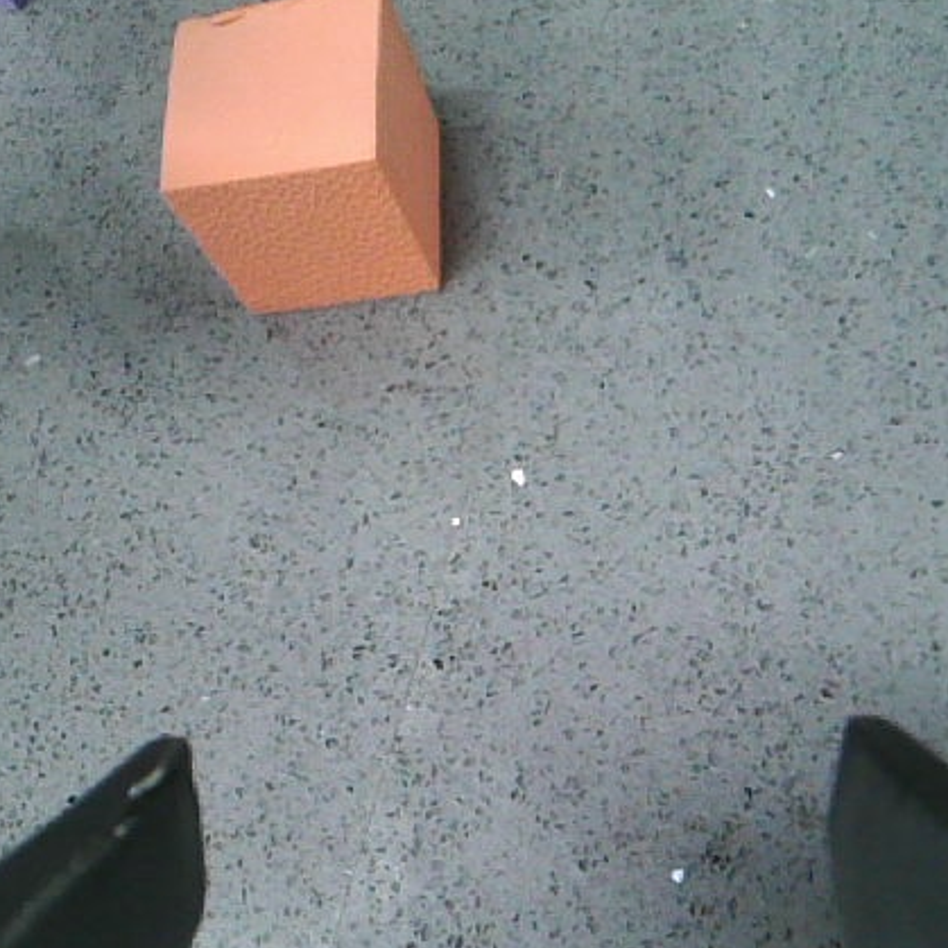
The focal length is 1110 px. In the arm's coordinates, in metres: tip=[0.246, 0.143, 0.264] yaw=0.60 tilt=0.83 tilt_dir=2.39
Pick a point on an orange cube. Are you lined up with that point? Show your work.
Orange cube: at (299, 154)
Spot straight below the gripper: (705, 937)
Offset right in the image ~ -0.079 m
Offset up in the image ~ 0.185 m
Image right, in the arm's axes = (cos(yaw), sin(yaw)) = (cos(0.60), sin(0.60)) = (0.825, 0.565)
Image up, in the arm's axes = (-sin(yaw), cos(yaw)) = (-0.565, 0.825)
Move = offset right * image right + offset up * image up = -0.079 * (0.825, 0.565) + 0.185 * (-0.565, 0.825) = (-0.170, 0.108) m
Target = tip + move = (0.246, 0.143) + (-0.170, 0.108) = (0.076, 0.251) m
Length of the move = sqrt((-0.170)**2 + 0.108**2) = 0.201 m
Lined up (within 0.02 m)? 0.201 >= 0.02, so no
